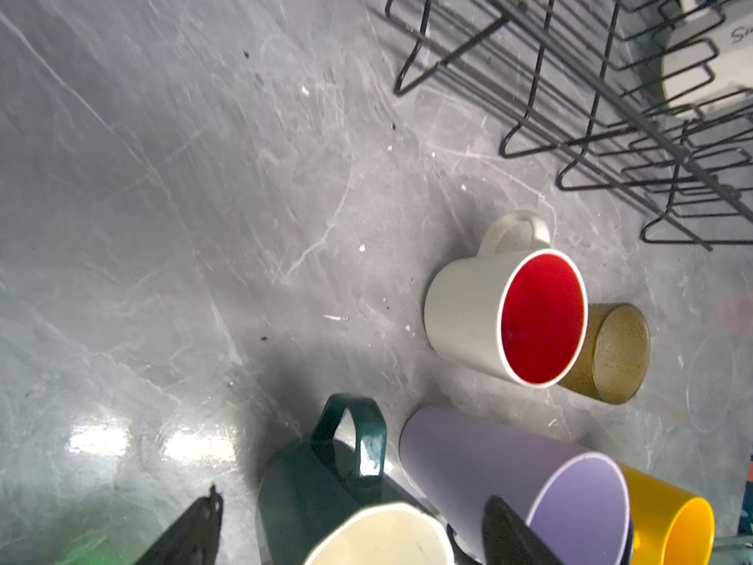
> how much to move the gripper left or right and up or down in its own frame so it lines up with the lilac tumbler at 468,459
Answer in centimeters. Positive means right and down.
[7.4, 8.3]
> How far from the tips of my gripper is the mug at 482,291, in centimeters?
17.3
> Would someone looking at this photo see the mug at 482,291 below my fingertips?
no
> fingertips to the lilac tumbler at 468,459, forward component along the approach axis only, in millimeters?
96
